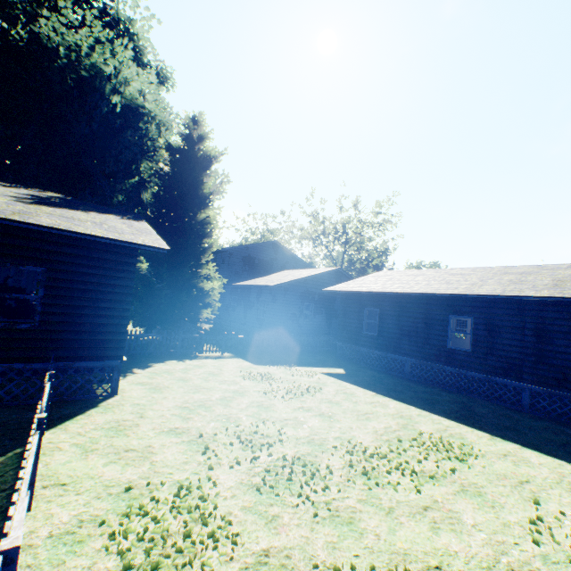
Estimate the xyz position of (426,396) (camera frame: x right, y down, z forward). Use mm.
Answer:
(5933, 4690, 12055)

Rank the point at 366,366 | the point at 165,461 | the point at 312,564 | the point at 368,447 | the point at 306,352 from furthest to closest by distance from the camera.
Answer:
1. the point at 306,352
2. the point at 366,366
3. the point at 368,447
4. the point at 165,461
5. the point at 312,564

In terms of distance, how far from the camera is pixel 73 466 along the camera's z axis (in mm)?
5082

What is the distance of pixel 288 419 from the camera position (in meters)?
8.12

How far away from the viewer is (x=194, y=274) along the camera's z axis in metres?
17.9

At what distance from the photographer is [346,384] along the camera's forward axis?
12.6 meters

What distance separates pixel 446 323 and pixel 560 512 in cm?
954

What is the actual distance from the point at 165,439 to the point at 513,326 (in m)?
13.4

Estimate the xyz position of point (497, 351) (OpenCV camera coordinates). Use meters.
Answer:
(9.05, 2.80, 12.20)

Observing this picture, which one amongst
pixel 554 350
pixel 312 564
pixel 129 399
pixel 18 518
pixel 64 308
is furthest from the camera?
pixel 554 350

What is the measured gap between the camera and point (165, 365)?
41.9 ft

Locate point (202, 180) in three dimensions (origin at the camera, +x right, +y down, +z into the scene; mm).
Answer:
(-5433, -6902, 18797)

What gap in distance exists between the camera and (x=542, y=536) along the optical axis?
4.54 meters

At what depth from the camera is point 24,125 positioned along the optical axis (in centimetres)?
1797

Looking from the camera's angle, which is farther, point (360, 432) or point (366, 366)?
point (366, 366)

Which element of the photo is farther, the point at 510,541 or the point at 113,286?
the point at 113,286

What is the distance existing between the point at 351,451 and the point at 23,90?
22172 mm

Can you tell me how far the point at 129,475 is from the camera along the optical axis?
497 centimetres

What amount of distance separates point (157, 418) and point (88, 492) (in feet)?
9.38

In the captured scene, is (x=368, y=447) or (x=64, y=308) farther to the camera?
(x=64, y=308)

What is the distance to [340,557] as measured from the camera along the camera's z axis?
3773 millimetres

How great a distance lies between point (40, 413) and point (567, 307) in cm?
1571

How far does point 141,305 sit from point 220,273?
44.2 feet
